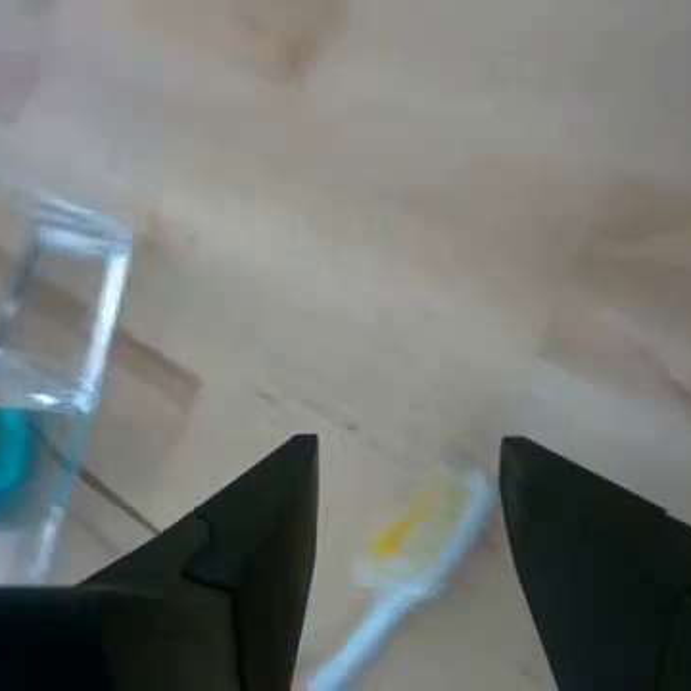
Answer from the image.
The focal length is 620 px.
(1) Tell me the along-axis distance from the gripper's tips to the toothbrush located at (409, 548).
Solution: 23 millimeters
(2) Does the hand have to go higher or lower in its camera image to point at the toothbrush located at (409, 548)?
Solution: down
